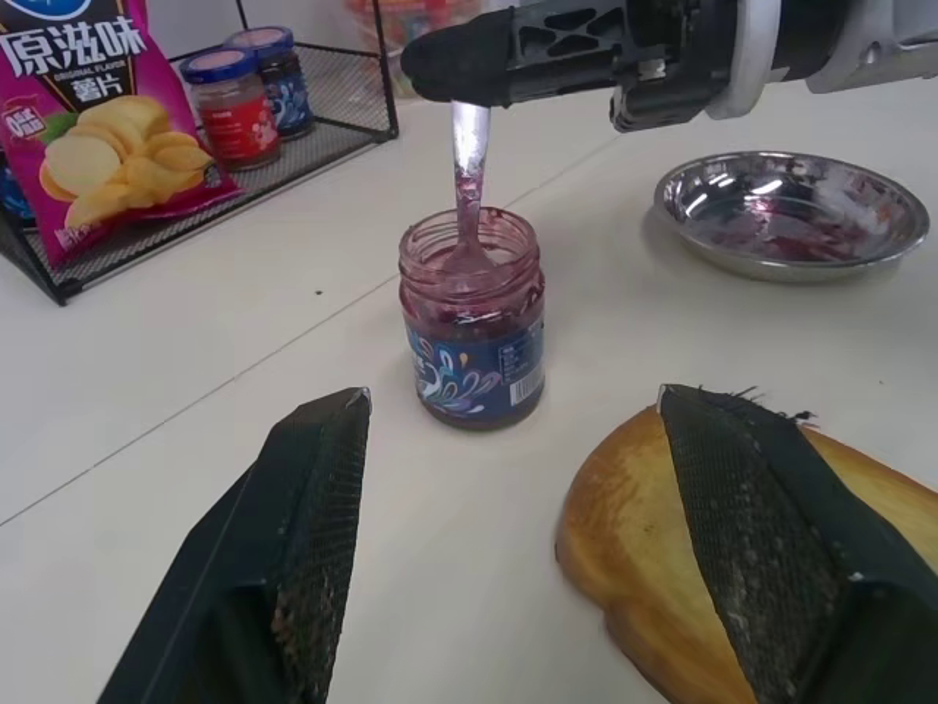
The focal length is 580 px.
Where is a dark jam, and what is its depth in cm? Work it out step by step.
Location: (474, 323)
Opposite edges: (405, 319), (543, 319)
Size in the image = 543 - 405 = 138 px
Physical size ~ 5.2 cm
Distance = focal length * physical size / size in the image = 580 * 5.2 / 138 = 21.9 cm
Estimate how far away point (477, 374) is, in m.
0.220
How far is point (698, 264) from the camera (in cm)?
32.6
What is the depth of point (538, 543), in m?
0.204
